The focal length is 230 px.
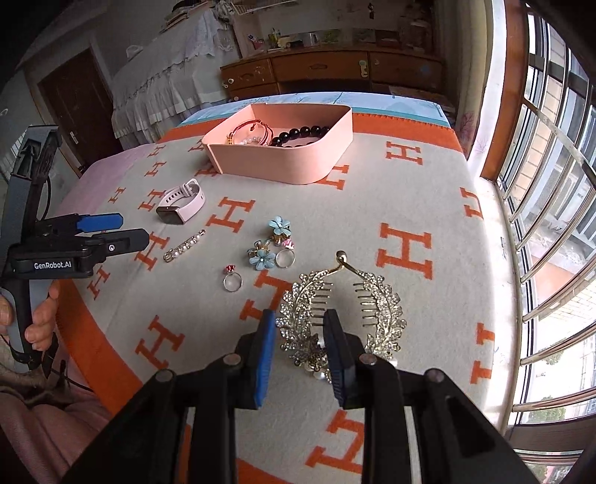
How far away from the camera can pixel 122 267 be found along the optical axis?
0.223 meters

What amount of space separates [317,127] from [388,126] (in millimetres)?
110

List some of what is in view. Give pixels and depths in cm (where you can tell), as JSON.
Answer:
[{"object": "wooden dresser", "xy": [335, 74], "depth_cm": 81.9}, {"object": "glittering gold-metal hair comb", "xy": [316, 298], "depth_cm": 14.4}, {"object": "dark wooden door", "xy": [78, 96]}, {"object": "big barred window", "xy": [551, 209]}]

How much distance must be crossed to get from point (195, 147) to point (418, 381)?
0.459 m

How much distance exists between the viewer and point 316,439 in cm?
10.7

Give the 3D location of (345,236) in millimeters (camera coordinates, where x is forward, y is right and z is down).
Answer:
(187, 39, -16)

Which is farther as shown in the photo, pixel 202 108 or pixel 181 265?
pixel 202 108

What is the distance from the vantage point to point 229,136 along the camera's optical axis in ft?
0.972

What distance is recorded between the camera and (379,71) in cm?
72.5

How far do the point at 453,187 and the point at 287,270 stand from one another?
19.7 cm

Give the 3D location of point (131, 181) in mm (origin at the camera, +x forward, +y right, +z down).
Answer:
(367, -353, -158)

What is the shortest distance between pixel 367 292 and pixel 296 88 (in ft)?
4.144

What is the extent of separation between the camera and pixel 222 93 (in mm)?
1116

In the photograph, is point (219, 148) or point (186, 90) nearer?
point (219, 148)

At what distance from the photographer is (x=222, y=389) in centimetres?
6.1

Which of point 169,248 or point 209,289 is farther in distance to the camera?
point 169,248

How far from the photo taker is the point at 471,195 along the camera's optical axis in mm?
186

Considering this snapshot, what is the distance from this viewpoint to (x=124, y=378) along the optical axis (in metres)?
0.144
